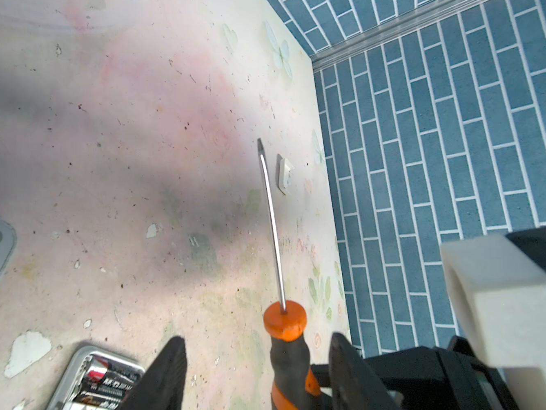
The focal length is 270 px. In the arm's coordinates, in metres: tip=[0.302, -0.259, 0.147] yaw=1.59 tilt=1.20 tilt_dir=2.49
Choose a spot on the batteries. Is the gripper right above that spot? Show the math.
Batteries: at (104, 380)
Going straight down, the gripper lands at: (51, 328)
Offset right in the picture ≈ 0.032 m
Offset up in the picture ≈ -0.031 m
Picture right, in the arm's axes = (cos(yaw), sin(yaw)) = (cos(1.59), sin(1.59)) = (-0.019, 1.000)
Picture up, in the arm's axes = (-sin(yaw), cos(yaw)) = (-1.000, -0.019)
Move = offset right * picture right + offset up * picture up = 0.032 * (-0.019, 1.000) + (-0.031) * (-1.000, -0.019) = (0.030, 0.033) m
Target = tip + move = (0.302, -0.259) + (0.030, 0.033) = (0.332, -0.226) m
Length of the move = sqrt(0.030^2 + 0.033^2) = 0.045 m
Lined up (within 0.02 m)? 0.045 >= 0.02, so no
